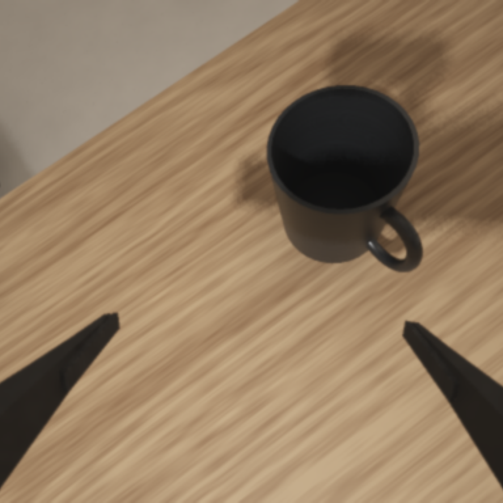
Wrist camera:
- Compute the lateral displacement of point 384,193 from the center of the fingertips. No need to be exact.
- right by 99 millimeters
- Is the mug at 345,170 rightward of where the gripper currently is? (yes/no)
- yes
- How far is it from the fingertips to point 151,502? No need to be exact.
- 223 millimeters
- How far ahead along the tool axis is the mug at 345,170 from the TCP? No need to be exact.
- 198 millimeters
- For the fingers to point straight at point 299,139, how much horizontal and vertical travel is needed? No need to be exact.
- right by 26 millimeters / up by 69 millimeters
